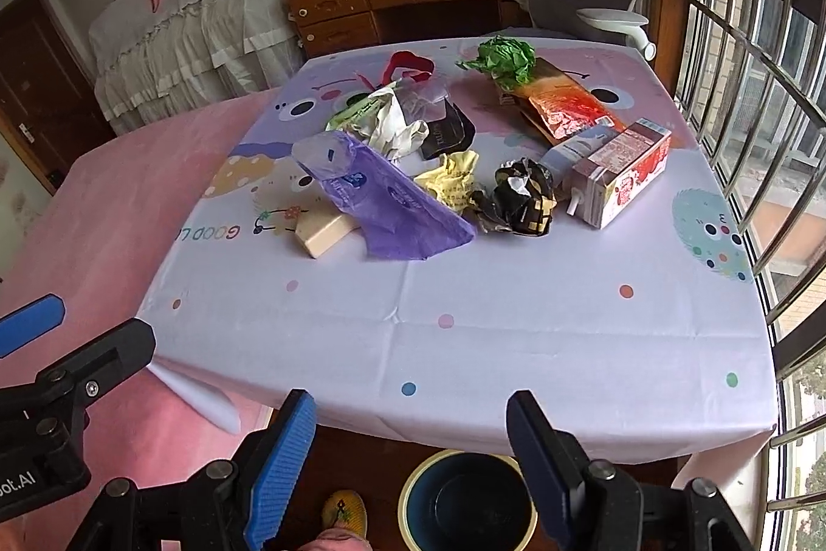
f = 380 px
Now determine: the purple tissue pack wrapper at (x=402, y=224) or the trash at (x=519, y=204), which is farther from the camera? purple tissue pack wrapper
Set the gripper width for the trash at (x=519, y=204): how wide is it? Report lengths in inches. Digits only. 2.7
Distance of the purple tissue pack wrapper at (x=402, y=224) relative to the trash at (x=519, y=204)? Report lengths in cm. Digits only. 10.9
